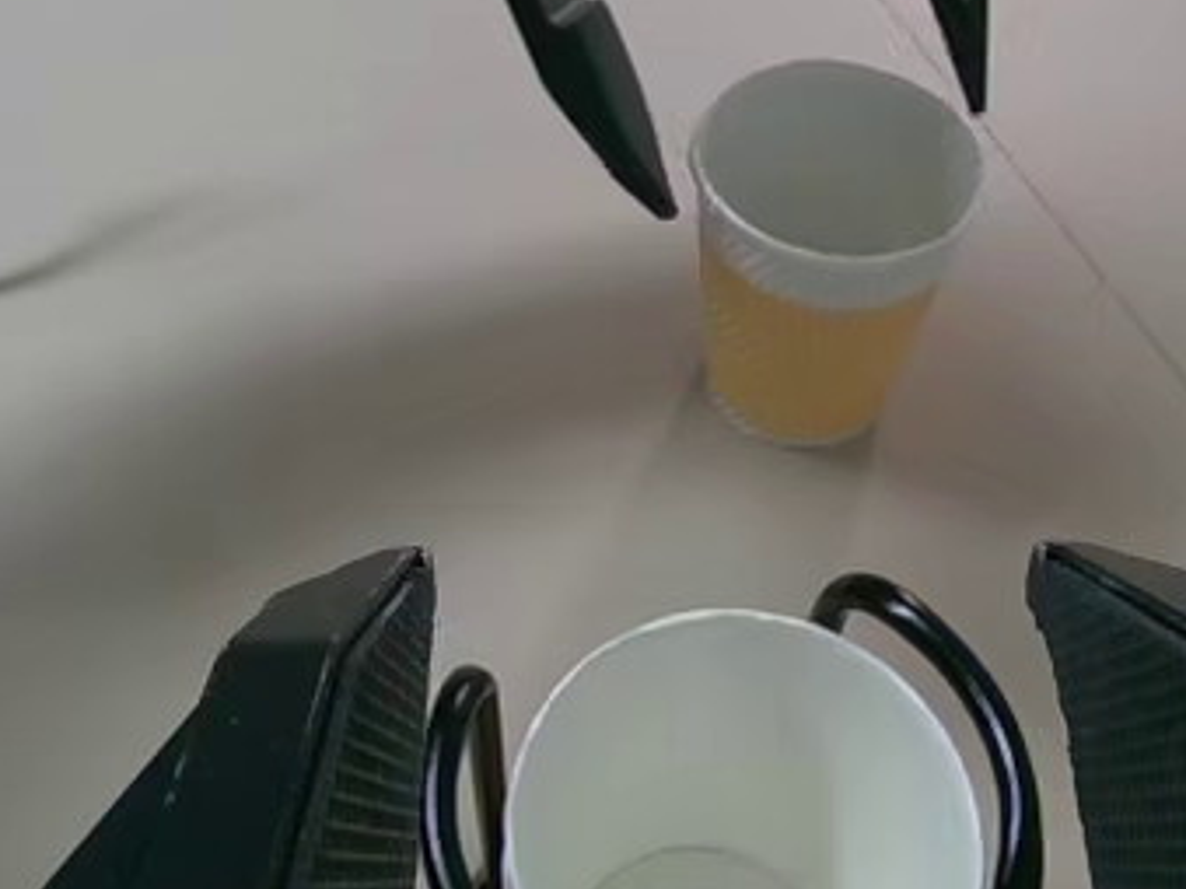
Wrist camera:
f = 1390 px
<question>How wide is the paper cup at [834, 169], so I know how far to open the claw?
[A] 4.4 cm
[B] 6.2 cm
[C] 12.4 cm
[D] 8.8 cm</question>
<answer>[B] 6.2 cm</answer>
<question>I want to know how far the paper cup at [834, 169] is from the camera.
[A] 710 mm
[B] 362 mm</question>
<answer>[B] 362 mm</answer>
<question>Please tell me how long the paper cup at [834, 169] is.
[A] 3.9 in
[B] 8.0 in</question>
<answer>[A] 3.9 in</answer>
